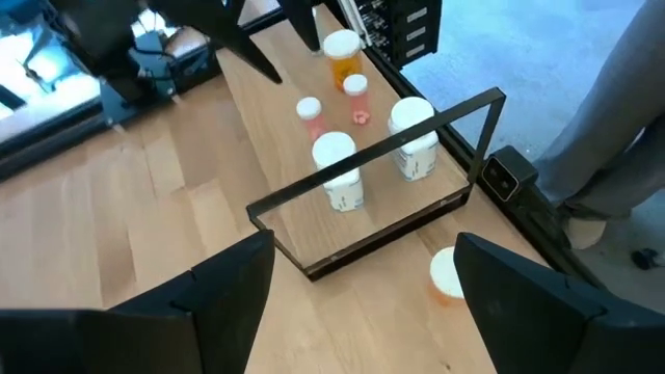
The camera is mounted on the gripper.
How much farther from the camera is the surface at x=641, y=174 than the surface at x=239, y=106? Give it in inches. Tell me briefly.
The surface at x=641, y=174 is 12.9 inches farther back.
Tell me the distance from the viewpoint to the surface at x=330, y=203. Give it in inches. Tell me briefly.
That's 14.2 inches.
What's the distance to the surface at x=551, y=183 from the camera position? Give it in inches. Tell me briefly.
Its depth is about 38.7 inches.
Please estimate how far the surface at x=137, y=155 lies from the surface at x=551, y=183. Give it in inches. Tell me briefly.
Approximately 41.4 inches.
Where along the depth axis is the surface at x=330, y=187, counting from the camera? Give it in inches. Tell me briefly.
Its depth is about 12.7 inches.
Estimate, in the real 3D scene, the distance from the surface at x=330, y=187 to the surface at x=641, y=174. Give it in inches. Tell me briefly.
About 35.0 inches apart.
Let me know the depth of the surface at x=238, y=134. Give it in inches. Tell me briefly.
20.1 inches, roughly.
